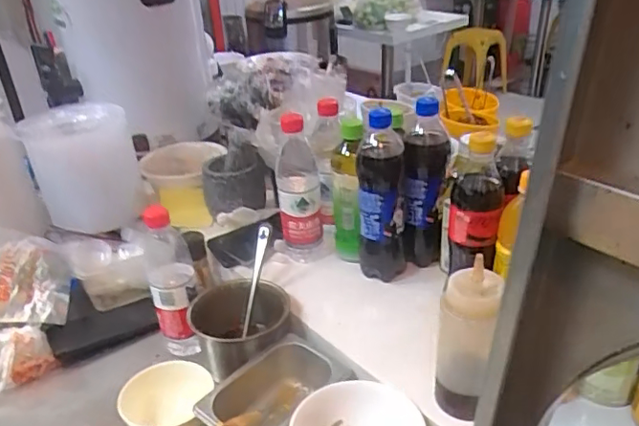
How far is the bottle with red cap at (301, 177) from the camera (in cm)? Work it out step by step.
Edges: (290, 111), (305, 261)
Actual size ~ 22.4 cm
Size in the image = sqrt((305 - 290)**2 + (261 - 111)**2) = 151 px
Focal length ~ 580 px
Distance = focal length * actual size / size in the image = 580 * 22.4 / 151 = 86.0 cm
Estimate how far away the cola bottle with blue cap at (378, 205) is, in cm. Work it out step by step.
Edges: (380, 106), (383, 281)
Actual size ~ 24.1 cm
Size in the image = sqrt((383 - 380)**2 + (281 - 106)**2) = 175 px
Distance = focal length * actual size / size in the image = 580 * 24.1 / 175 = 79.9 cm
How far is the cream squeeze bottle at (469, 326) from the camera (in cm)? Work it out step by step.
Edges: (480, 253), (448, 413)
Actual size ~ 16.6 cm
Size in the image = sqrt((480 - 448)**2 + (413 - 253)**2) = 163 px
Distance = focal length * actual size / size in the image = 580 * 16.6 / 163 = 59.1 cm
